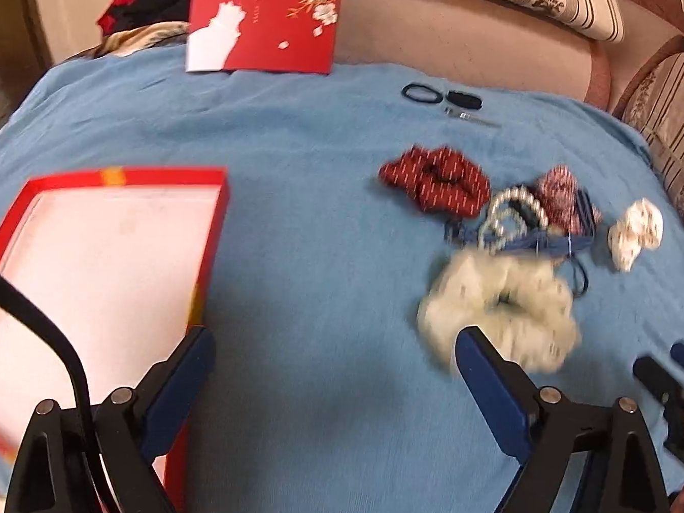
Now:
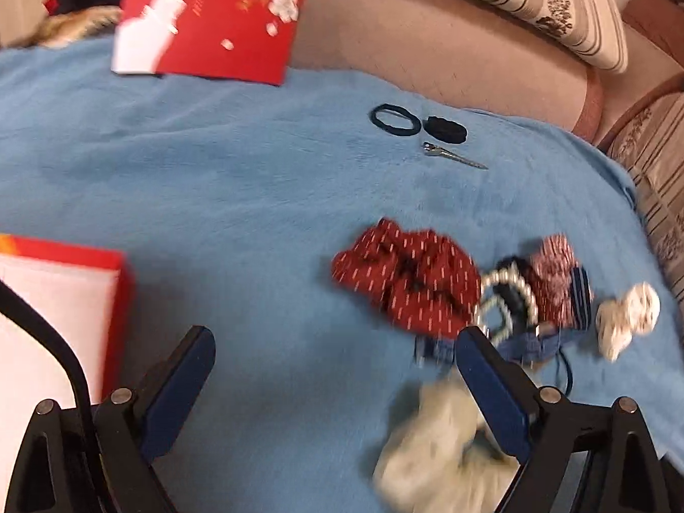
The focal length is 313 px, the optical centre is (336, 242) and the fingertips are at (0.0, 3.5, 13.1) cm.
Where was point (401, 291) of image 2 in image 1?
[428, 183]
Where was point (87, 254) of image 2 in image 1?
[194, 175]
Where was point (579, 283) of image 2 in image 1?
[583, 202]
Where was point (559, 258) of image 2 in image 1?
[560, 177]
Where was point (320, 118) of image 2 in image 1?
[363, 95]
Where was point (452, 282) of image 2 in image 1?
[464, 176]
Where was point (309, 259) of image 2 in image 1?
[362, 177]
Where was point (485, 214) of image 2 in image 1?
[499, 156]
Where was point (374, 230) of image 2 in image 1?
[407, 152]
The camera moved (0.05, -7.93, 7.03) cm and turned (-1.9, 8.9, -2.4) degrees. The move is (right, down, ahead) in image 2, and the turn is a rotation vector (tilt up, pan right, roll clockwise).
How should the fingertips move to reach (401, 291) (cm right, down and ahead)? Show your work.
In image 1: (428, 183)
Lens distortion: small
With the camera's turn undone = (428, 183) rotated by (1.9, -8.9, 2.4) degrees = (380, 177)
Shift in y = 177 - 291 = -114 px
Pixels from centre = 177 - 242 = -65 px
Depth = (focal length * move down - pixels from centre * move ahead) / shift = (313 * (-7.93) - (-65) * 7.03) / (-114) = (-2482.09 - (-456.95)) / (-114) = -2025.14 / (-114) = 17.8 cm
Right of the camera: about 3.8 cm
Down from the camera: about 2.9 cm
From the fingertips = (right, down, depth) - fingertips = (3.8, 2.9, 17.8) - (0.0, 3.5, 13.1) = (3.8, -0.6, 4.7) cm
Would the fingertips close on that exact spot? no
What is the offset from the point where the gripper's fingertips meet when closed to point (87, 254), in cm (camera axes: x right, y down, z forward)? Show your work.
In image 1: (194, 175)
Lens distortion: too large to triangulate
Depth: about 14.4 cm
Right of the camera: about -15.0 cm
Down from the camera: about 0.8 cm
From the fingertips = (right, down, depth) - fingertips = (-15.0, 0.8, 14.4) - (0.0, 3.5, 13.1) = (-15.0, -2.7, 1.3) cm
Would the fingertips close on that exact spot? no
